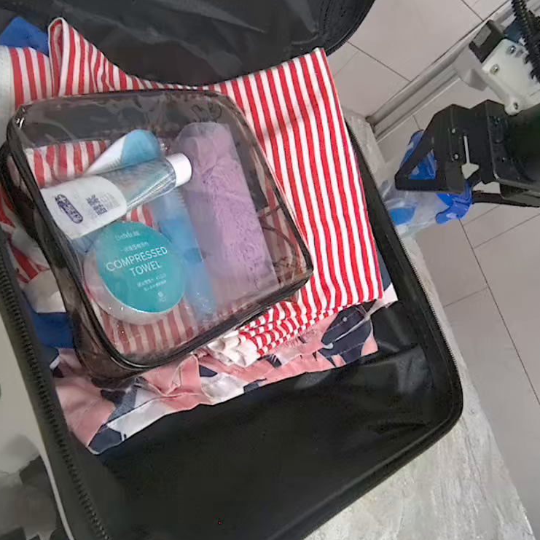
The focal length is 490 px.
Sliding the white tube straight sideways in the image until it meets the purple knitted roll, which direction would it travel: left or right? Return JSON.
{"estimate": "right"}
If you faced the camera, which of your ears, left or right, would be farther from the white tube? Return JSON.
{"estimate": "left"}
